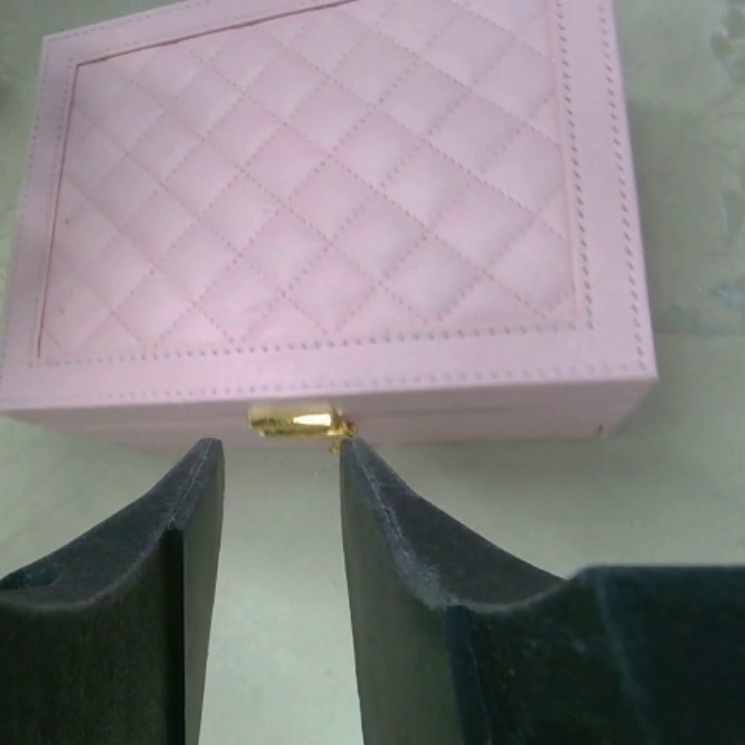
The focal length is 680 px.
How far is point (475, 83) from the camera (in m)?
0.23
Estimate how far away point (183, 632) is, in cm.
8.9
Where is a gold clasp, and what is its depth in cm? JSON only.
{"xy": [297, 421], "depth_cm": 24.7}
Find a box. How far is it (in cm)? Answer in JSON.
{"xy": [315, 202], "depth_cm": 23.8}
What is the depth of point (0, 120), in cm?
43.9
